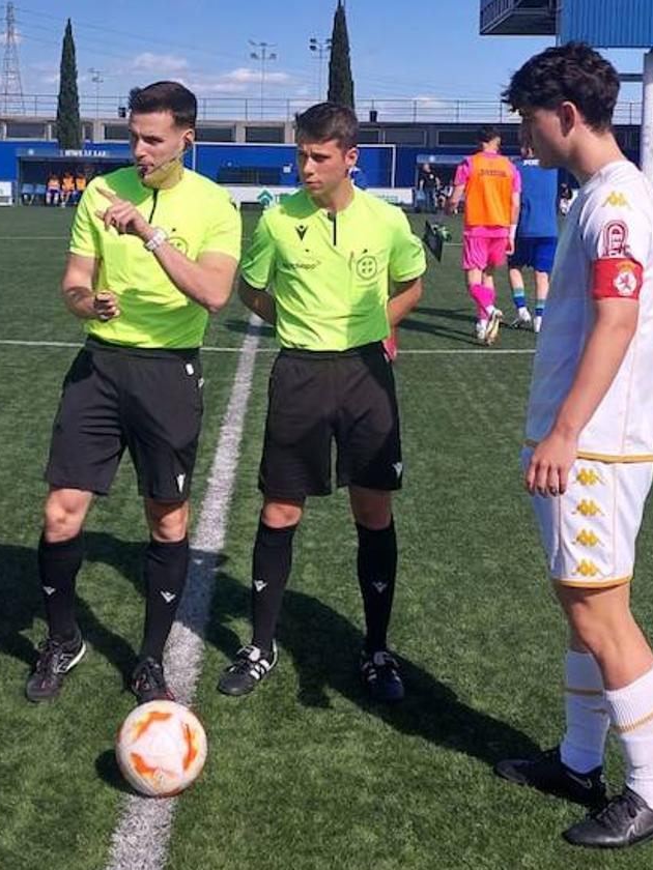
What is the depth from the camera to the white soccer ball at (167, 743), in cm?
352.0
